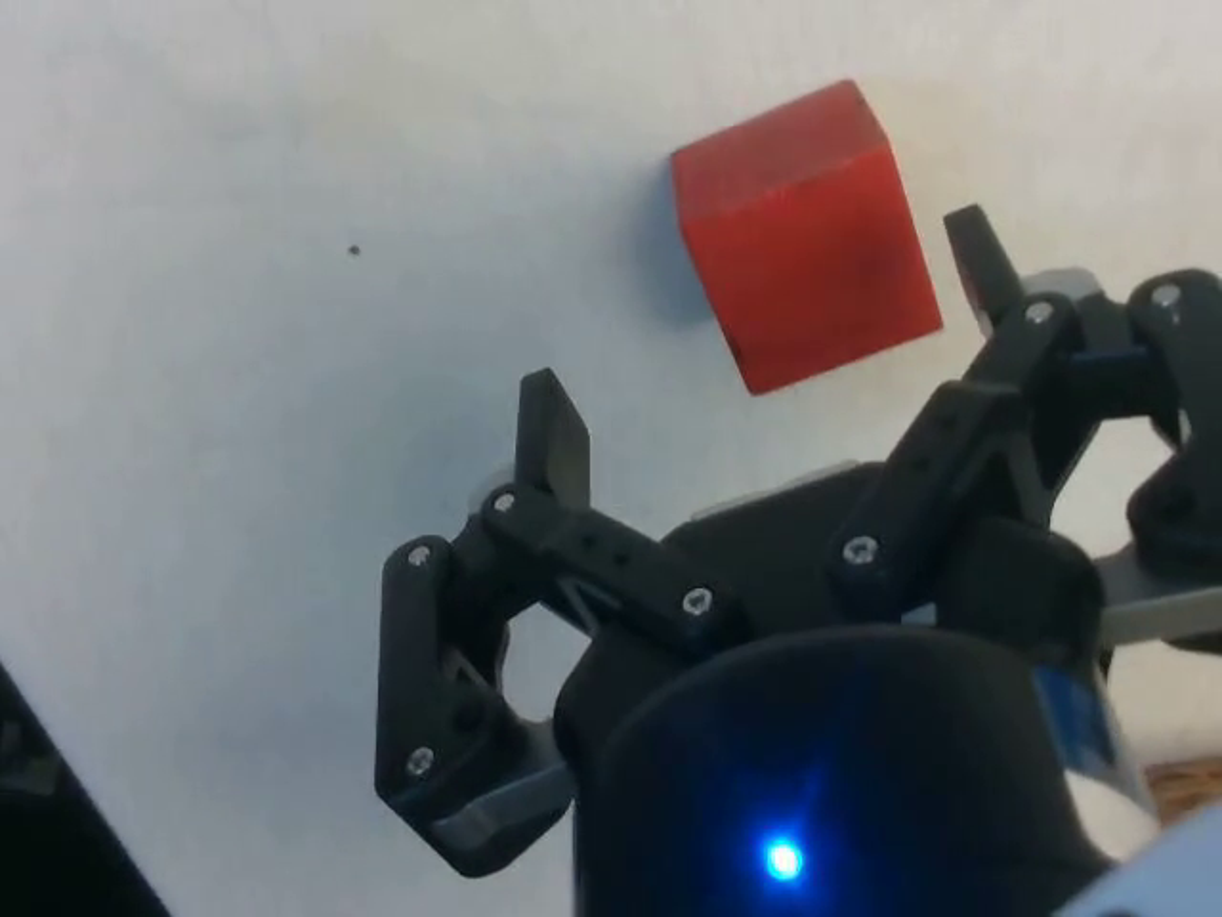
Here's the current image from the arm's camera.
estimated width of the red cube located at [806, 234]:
4.8 centimeters
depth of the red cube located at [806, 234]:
25.9 centimeters
